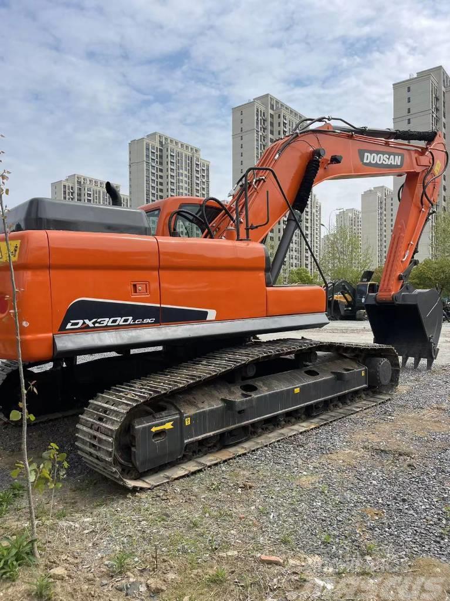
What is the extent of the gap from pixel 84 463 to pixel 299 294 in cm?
284

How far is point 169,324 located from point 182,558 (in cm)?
202

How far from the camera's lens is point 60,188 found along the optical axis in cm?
2333

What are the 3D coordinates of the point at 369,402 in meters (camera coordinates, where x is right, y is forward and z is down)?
(1.91, 6.46, 1.35)

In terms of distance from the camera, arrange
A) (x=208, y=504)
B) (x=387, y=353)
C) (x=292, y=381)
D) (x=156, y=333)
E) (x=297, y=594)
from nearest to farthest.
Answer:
(x=297, y=594) < (x=208, y=504) < (x=156, y=333) < (x=292, y=381) < (x=387, y=353)

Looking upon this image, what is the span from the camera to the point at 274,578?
260 centimetres

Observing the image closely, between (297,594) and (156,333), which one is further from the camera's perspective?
(156,333)

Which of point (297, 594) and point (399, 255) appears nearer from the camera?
point (297, 594)

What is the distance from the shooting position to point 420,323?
27.6 feet

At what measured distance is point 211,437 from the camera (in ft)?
15.2

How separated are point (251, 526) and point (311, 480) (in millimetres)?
913

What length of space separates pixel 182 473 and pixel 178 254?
1880mm

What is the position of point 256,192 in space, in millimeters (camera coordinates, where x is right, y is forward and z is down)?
(380, 5848, -1299)

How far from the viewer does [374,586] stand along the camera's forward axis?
2537 mm

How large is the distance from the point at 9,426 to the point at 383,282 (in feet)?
20.2

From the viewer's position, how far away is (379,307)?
8.66 metres

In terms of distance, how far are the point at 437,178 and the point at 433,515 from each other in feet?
21.6

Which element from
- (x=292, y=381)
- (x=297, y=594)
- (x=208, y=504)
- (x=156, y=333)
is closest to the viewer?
(x=297, y=594)

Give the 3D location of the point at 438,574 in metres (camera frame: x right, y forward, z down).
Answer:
(1.15, 2.63, 1.48)

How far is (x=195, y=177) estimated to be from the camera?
46.7 m

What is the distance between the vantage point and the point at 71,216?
4027 millimetres

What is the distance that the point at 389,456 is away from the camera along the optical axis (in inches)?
177

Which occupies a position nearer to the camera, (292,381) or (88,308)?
(88,308)
